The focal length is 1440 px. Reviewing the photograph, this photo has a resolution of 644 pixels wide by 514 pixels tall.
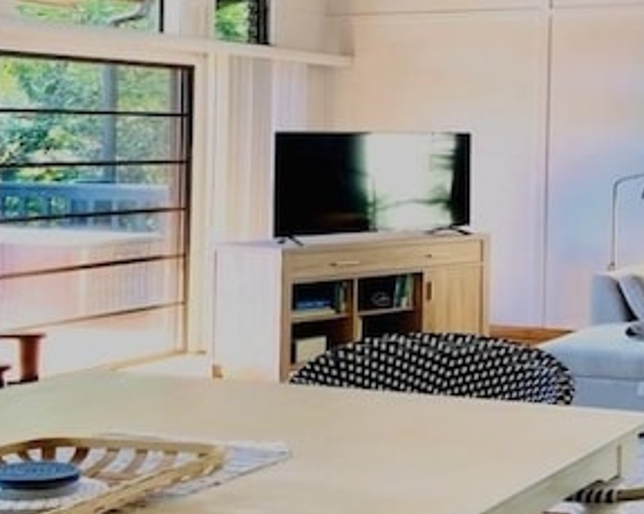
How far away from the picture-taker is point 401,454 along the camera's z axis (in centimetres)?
224

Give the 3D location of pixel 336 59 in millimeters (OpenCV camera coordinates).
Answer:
(90, -1237, 8926)

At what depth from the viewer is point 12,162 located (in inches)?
274

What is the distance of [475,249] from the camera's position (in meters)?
8.12

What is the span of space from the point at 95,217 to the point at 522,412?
203 inches

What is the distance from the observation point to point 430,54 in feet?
29.0

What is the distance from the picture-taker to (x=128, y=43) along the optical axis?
733 centimetres

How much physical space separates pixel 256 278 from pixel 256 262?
0.08m

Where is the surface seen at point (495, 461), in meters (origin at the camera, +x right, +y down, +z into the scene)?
(0.27, 0.31, 2.21)

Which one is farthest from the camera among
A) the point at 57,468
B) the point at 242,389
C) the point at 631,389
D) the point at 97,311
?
the point at 97,311

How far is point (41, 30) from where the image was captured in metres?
6.76

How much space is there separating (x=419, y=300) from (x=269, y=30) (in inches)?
77.0

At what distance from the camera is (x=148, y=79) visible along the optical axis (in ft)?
25.6

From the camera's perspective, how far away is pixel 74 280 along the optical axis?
24.4 ft

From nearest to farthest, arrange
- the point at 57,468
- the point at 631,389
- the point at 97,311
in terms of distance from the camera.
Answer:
the point at 57,468 < the point at 631,389 < the point at 97,311

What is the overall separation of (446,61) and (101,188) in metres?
2.43

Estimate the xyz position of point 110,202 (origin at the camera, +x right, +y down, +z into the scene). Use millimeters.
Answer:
(-1109, -291, 7616)

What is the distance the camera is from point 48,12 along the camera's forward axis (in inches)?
278

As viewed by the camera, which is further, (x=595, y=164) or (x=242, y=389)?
(x=595, y=164)

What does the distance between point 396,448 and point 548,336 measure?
633 centimetres

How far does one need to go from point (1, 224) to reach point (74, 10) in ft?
3.81

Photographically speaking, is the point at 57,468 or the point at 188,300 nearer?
the point at 57,468

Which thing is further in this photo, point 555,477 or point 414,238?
point 414,238
